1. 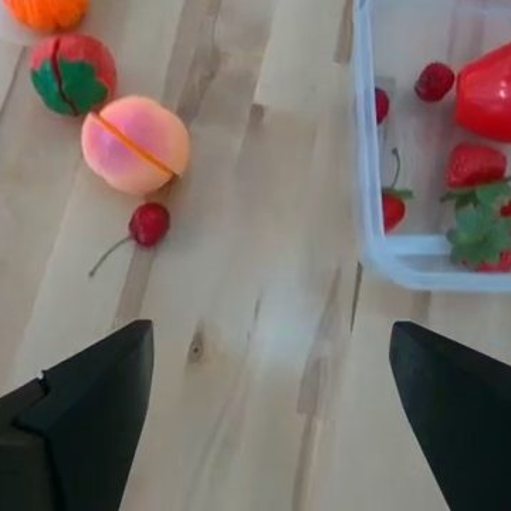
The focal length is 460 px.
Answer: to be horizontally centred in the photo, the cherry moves right.
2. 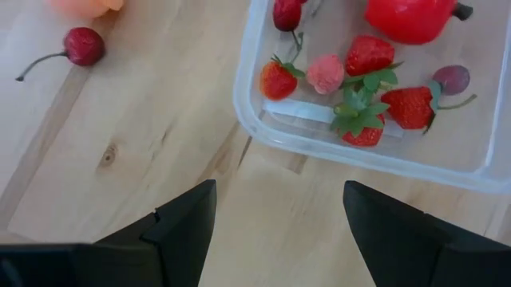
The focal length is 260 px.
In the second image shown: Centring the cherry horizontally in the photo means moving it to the right.
